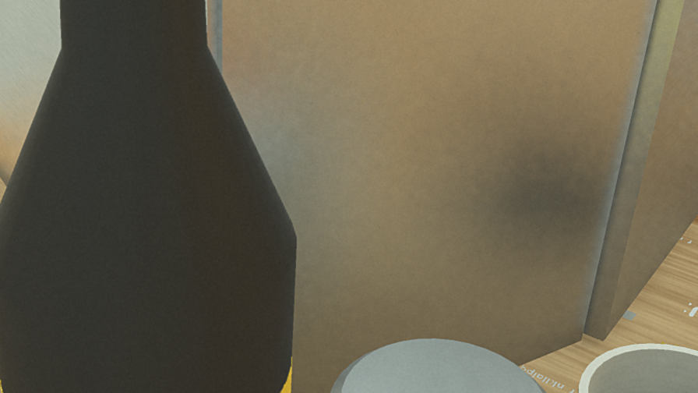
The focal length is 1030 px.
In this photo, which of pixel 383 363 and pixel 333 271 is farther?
pixel 333 271

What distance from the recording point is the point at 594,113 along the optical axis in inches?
17.89

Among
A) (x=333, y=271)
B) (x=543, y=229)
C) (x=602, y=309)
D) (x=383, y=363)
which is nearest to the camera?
(x=383, y=363)

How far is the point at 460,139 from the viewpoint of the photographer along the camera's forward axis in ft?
1.361

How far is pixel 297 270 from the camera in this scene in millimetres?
398

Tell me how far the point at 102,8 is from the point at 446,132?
219 mm

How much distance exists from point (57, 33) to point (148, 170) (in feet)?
0.905

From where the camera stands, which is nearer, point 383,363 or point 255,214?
point 255,214

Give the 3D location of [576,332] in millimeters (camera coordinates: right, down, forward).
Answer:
(117, 70, 529)

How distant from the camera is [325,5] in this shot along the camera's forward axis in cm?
34.8

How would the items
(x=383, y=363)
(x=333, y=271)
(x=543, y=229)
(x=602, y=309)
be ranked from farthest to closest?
(x=602, y=309), (x=543, y=229), (x=333, y=271), (x=383, y=363)

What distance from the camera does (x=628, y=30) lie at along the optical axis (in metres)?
0.441

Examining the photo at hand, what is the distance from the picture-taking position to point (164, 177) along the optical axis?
22.0 centimetres

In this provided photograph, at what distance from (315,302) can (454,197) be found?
0.073 meters

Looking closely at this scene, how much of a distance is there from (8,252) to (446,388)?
0.154 metres

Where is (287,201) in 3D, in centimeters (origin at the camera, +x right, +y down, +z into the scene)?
(-2.3, 0.2, 37.9)

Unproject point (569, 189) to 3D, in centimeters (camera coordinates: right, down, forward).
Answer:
(10.1, -0.3, 47.1)

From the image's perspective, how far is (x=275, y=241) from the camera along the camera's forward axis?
9.60 inches

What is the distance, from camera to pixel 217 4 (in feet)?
1.078

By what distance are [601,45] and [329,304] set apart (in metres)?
0.159

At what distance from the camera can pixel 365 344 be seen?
0.441 m

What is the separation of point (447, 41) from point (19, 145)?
29.8cm
